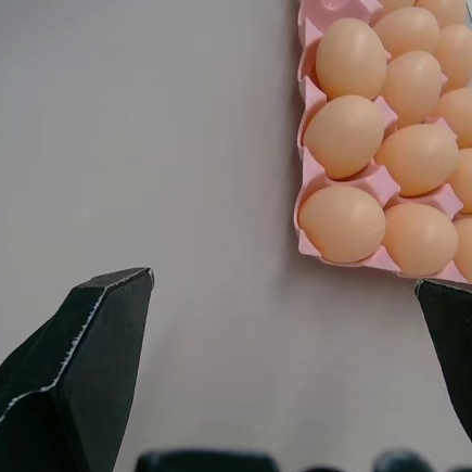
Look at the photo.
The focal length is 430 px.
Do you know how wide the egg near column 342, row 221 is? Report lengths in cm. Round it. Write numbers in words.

Four centimetres.

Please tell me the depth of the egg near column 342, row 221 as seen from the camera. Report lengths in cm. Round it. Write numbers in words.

Twenty centimetres.

